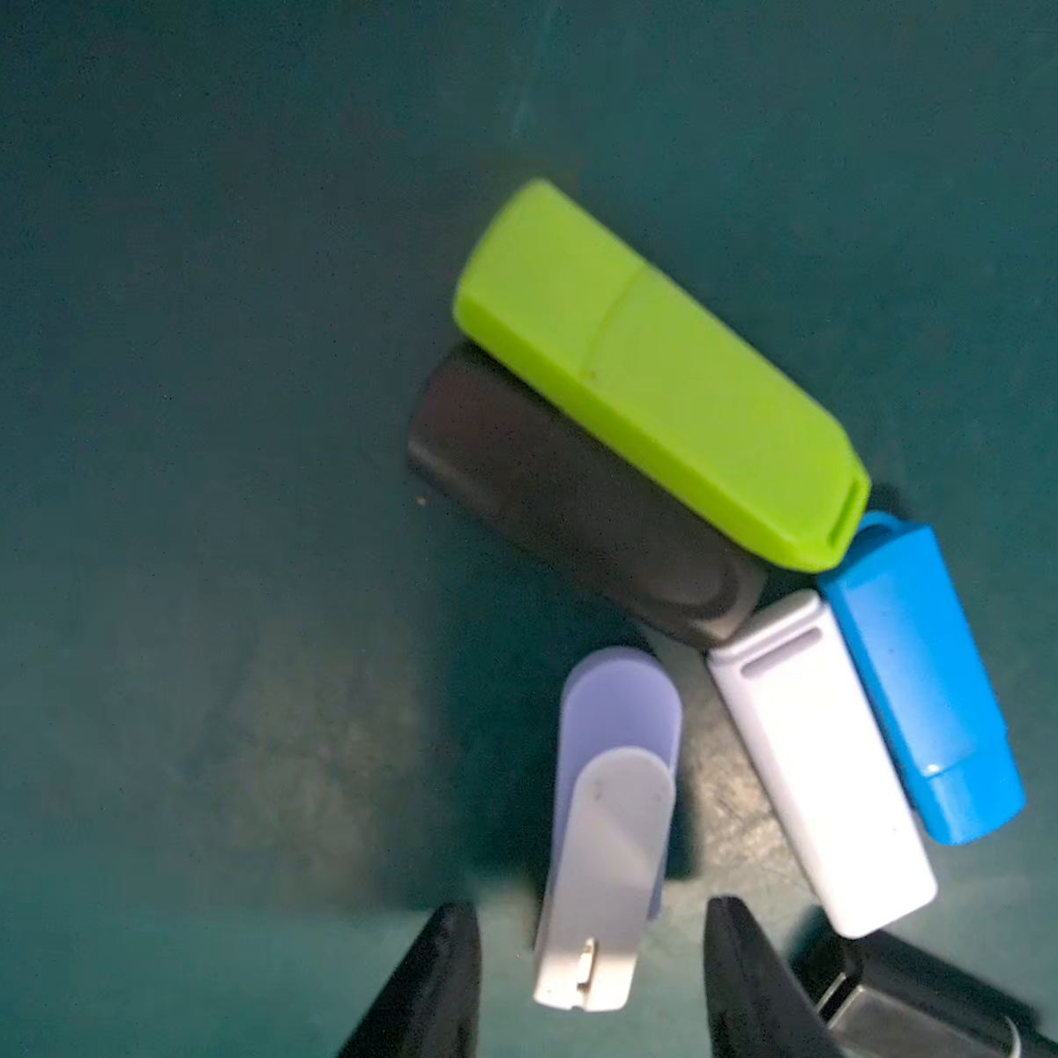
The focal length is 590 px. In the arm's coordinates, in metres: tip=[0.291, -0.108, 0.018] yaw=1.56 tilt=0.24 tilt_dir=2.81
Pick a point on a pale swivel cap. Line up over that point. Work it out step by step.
Pale swivel cap: at (606, 825)
Going straight down, the gripper lands at: (598, 887)
Offset right in the image ≈ 0.001 m
Offset up in the image ≈ 0.015 m
Image right, in the arm's axes = (cos(yaw), sin(yaw)) = (cos(1.56), sin(1.56)) = (0.011, 1.000)
Image up, in the arm's axes = (-sin(yaw), cos(yaw)) = (-1.000, 0.011)
Move = offset right × image right + offset up × image up = 0.001 × (0.011, 1.000) + 0.015 × (-1.000, 0.011) = (-0.015, 0.001) m
New position = tip + move = (0.291, -0.108) + (-0.015, 0.001) = (0.276, -0.107) m
Distance to move = √((-0.015)² + 0.001²) = 0.015 m
Already lined up (within 0.02 m)? 0.015 < 0.02, so yes
